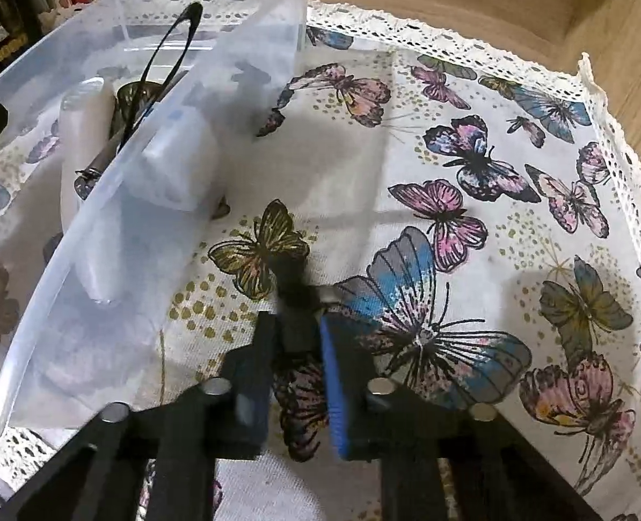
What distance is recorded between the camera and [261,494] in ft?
0.309

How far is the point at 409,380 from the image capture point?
121 mm

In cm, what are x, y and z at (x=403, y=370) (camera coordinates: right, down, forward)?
(3.3, 4.3, 12.3)

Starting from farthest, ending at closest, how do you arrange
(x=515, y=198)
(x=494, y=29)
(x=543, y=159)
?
(x=494, y=29)
(x=543, y=159)
(x=515, y=198)

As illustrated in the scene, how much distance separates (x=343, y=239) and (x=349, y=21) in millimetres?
226

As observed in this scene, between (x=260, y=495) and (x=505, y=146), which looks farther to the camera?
(x=505, y=146)

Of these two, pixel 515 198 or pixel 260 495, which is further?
pixel 515 198

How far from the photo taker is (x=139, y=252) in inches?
3.72

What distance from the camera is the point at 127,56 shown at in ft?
0.711

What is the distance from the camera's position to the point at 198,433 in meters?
0.061

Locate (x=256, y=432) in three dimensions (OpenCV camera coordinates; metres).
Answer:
(-0.014, 0.039, 0.068)

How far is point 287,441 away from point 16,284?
0.514ft

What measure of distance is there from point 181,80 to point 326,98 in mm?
132

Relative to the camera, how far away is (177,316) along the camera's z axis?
0.410ft

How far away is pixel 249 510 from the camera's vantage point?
9.0 centimetres

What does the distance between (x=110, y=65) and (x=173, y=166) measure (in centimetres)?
21.9

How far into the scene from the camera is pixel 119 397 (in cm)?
10.6

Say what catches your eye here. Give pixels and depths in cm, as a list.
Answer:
- bin [99, 209]: 6.5 cm
- cloth [464, 209]: 16.4 cm
